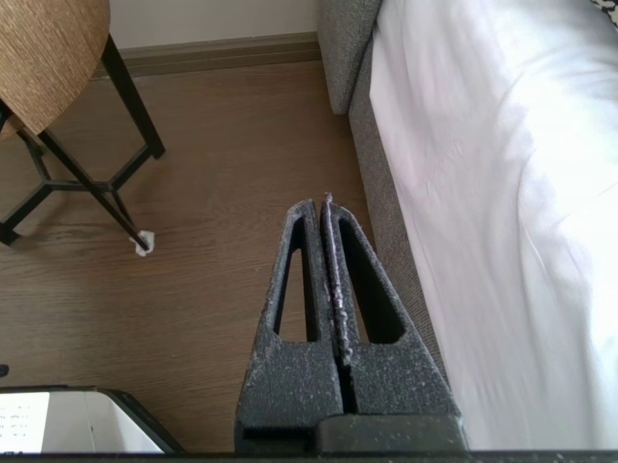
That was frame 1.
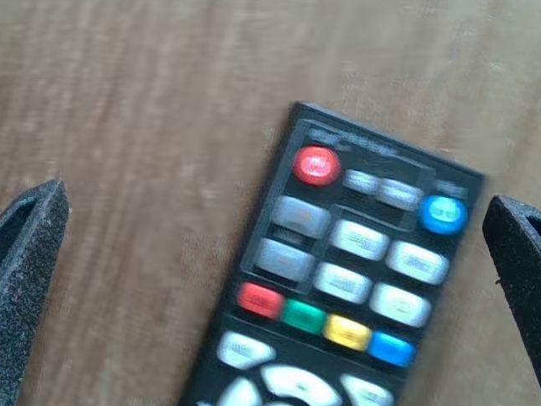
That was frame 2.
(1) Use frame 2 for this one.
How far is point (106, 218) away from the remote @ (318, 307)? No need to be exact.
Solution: It's about 6 centimetres.
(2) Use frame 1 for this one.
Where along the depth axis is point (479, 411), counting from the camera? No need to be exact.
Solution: The camera is 40 centimetres from point (479, 411).
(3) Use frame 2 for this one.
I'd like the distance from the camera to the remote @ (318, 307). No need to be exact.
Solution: About 14 centimetres.
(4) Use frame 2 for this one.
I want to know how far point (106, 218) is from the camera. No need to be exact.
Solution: 14 centimetres from the camera.
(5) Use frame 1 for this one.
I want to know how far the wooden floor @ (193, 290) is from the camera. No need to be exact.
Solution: The wooden floor @ (193, 290) sits about 79 centimetres away.
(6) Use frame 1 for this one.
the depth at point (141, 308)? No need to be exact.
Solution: I'd estimate 76 centimetres.
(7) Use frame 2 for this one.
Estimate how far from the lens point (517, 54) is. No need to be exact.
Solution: That's 15 centimetres.
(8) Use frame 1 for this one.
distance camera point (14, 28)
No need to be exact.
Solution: Its depth is about 32 centimetres.
